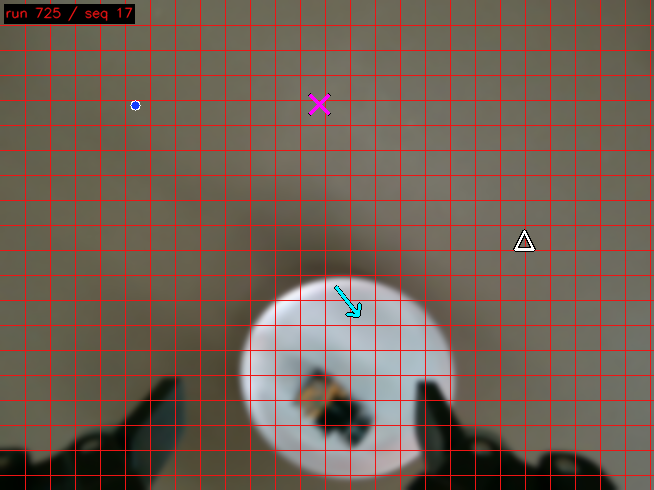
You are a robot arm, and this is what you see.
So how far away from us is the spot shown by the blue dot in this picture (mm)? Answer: about 351 mm
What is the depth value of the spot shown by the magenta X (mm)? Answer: about 335 mm
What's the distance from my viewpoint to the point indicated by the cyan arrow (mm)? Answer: about 348 mm
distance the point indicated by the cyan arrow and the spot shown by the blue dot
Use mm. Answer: about 273 mm
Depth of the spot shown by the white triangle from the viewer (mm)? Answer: about 331 mm
